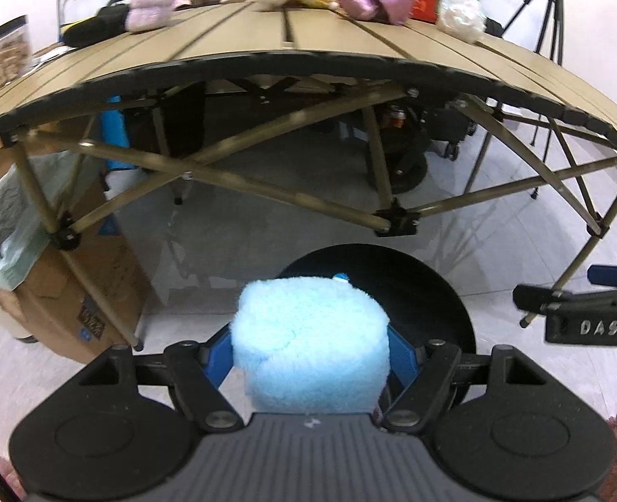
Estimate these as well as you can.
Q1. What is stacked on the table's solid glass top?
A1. The tabletop is slatted, not glass.

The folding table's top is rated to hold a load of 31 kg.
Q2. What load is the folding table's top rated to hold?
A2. The folding table's top is rated to hold 31 kg.

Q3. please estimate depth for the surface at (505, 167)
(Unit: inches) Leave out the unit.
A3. 40.5

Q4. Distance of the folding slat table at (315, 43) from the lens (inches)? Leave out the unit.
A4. 5.4

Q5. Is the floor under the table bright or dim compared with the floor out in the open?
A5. The floor under the table is dimmer because it is in shadow.

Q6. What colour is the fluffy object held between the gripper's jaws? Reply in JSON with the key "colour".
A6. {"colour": "light blue"}

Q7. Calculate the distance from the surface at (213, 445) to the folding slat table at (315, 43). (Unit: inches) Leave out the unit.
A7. 6.8

